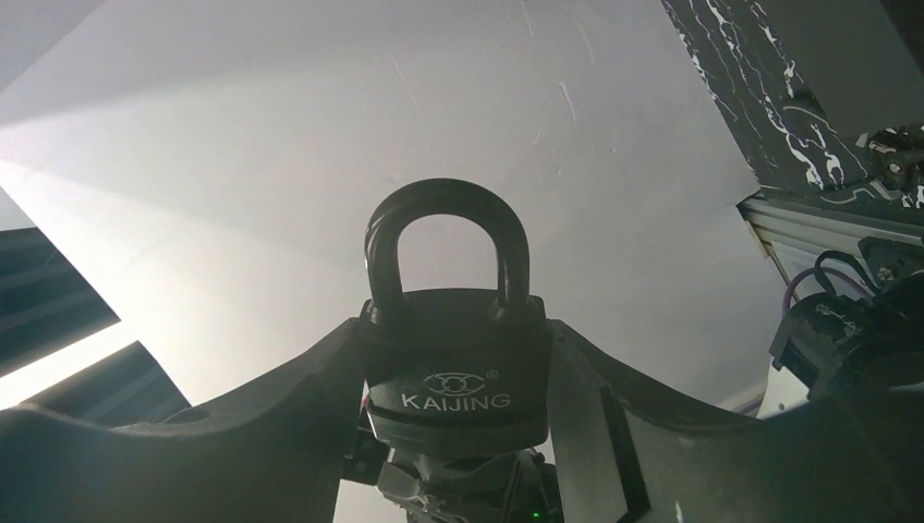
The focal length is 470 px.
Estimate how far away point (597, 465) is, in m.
0.086
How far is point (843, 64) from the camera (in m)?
0.340
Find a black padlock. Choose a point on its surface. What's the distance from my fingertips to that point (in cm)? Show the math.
Where the fingertips would meet: at (456, 327), depth ~ 14.9 cm
Black padlock: at (457, 342), depth ~ 12.8 cm
Ahead = object depth - fingertip depth = 12.8 - 14.9 = -2.1 cm
Right of the fingertips ~ 0.0 cm
Down from the fingertips ~ 0.2 cm
Straight-line distance = sqrt(ahead**2 + right**2 + down**2) = sqrt((-2.1)**2 + 0.0**2 + 0.2**2) = 2.1 cm
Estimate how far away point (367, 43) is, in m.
0.660
